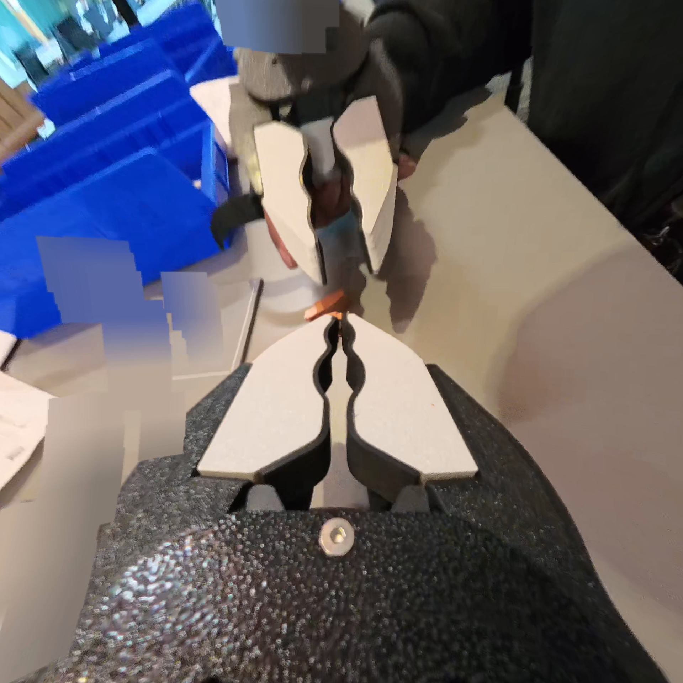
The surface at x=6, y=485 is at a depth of 22.5 cm.
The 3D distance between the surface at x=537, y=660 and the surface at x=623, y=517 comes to 12.6 cm.
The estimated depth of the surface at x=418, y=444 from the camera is 6.9 cm.
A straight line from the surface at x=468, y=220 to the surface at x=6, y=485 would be 41.9 cm long.
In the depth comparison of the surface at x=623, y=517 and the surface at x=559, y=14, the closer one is the surface at x=623, y=517.
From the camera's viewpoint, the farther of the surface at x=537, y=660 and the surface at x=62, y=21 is the surface at x=62, y=21.
